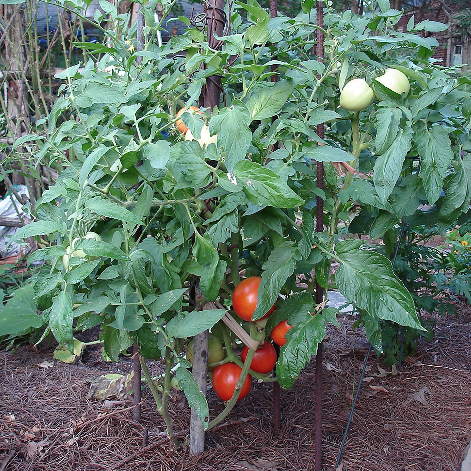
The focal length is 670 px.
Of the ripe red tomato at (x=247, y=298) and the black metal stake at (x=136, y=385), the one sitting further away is the black metal stake.
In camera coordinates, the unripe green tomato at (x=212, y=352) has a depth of 4.0 feet.
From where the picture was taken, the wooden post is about 3.9 feet away.
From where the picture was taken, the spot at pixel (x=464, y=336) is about 5.9 feet away.
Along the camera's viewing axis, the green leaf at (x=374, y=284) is 3.2 feet out.
